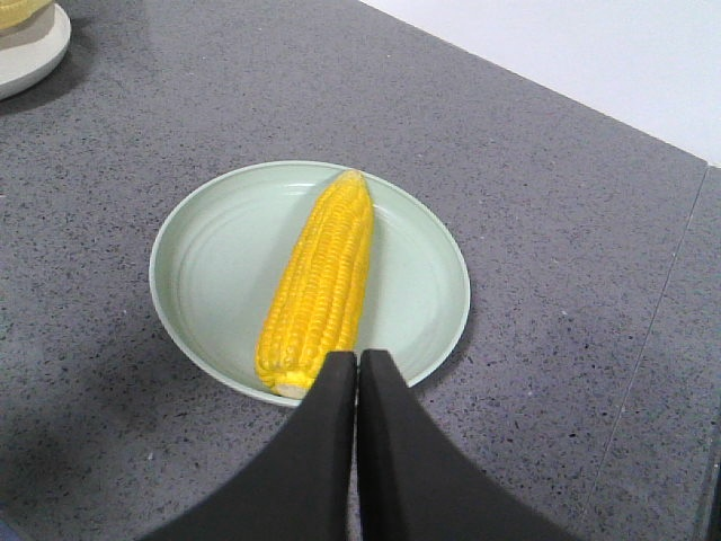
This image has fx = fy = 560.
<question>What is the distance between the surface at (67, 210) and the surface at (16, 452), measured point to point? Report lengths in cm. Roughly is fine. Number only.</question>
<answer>17</answer>
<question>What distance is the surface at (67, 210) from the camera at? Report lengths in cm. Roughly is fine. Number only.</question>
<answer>38</answer>
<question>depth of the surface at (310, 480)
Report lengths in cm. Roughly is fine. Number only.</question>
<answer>7</answer>
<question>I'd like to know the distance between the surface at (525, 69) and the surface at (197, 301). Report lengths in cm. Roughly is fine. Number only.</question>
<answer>46</answer>
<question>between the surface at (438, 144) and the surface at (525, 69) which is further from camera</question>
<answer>surface at (525, 69)</answer>
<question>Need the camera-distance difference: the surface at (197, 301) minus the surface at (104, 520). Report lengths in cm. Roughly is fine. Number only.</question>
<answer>8</answer>
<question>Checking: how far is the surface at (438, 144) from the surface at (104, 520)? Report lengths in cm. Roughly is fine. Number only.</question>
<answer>38</answer>
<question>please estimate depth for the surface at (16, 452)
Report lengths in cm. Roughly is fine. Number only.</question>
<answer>27</answer>
